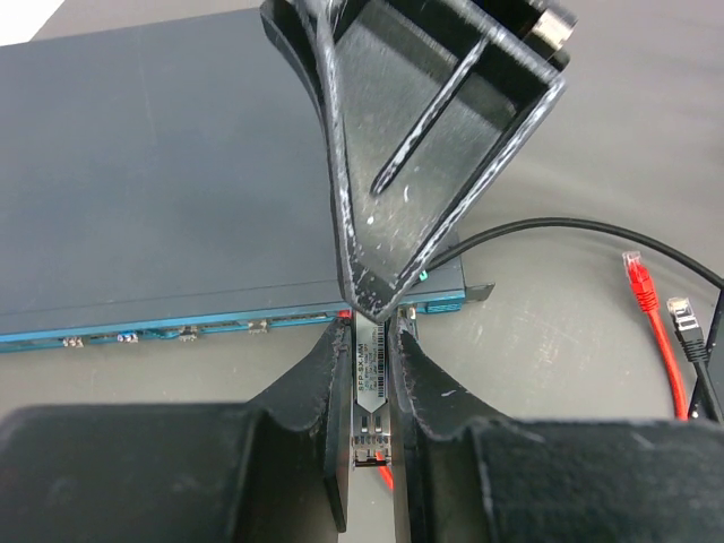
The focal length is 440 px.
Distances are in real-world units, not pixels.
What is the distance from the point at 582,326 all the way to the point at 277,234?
231mm

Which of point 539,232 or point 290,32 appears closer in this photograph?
point 290,32

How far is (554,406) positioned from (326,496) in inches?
10.94

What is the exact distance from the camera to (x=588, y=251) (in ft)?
1.11

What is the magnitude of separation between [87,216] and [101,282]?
6.0 cm

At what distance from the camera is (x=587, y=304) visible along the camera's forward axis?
325 millimetres

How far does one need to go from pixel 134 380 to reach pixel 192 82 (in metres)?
0.25

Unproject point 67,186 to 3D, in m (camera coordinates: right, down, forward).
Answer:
(-0.243, -0.070, 0.353)

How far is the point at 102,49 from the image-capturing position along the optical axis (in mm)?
398

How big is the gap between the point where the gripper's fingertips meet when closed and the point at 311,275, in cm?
16.3

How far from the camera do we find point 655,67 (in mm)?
388

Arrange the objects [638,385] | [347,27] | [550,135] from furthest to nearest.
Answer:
[550,135]
[638,385]
[347,27]

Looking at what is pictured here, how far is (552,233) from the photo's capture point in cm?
34.6

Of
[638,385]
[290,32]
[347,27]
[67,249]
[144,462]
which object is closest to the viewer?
[144,462]

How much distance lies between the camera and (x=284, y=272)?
309mm

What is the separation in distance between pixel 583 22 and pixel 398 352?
1.449ft

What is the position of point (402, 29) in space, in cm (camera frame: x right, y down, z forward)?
(0.9, -6.6, 12.0)

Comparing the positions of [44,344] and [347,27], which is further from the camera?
[44,344]

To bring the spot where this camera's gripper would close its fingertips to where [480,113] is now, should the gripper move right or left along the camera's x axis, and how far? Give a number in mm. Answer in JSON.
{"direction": "right", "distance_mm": 31}

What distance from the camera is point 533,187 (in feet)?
1.18

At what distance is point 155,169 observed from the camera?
35.1 centimetres

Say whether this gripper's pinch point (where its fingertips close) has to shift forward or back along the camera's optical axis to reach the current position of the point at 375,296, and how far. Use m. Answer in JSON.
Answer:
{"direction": "back", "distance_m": 0.026}

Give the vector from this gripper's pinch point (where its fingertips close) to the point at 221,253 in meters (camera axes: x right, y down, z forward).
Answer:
(-0.107, -0.032, 0.169)

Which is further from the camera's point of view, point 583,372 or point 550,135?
point 550,135

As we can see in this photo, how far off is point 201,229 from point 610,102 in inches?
14.10

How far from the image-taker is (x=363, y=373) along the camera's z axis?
0.14 metres

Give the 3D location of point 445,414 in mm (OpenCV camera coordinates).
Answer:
(13, 24, 73)
